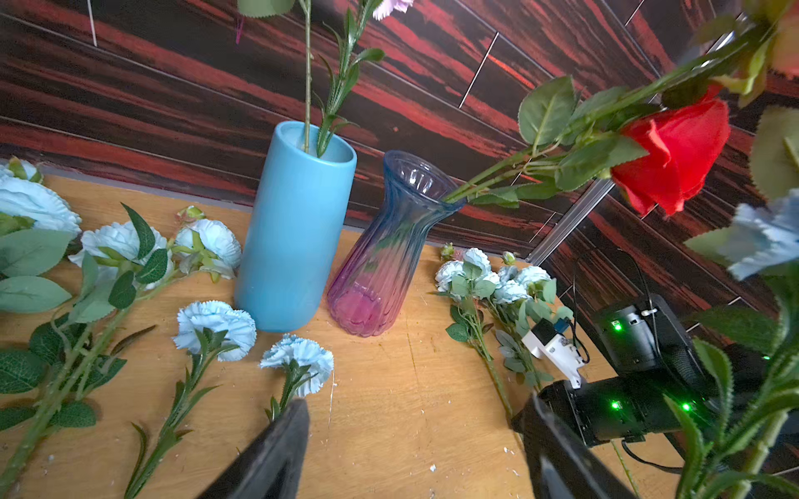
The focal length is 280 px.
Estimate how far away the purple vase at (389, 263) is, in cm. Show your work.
Actual size ~ 22.6 cm
Opposite edges: (359, 335), (431, 164)
Apparent size = sqrt((431 - 359)**2 + (335 - 164)**2) = 186 px
Depth = focal length * actual size / apparent size = 280 * 22.6 / 186 = 34.0 cm
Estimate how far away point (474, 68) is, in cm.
44.0
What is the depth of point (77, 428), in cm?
20.8
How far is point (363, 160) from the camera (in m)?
0.482
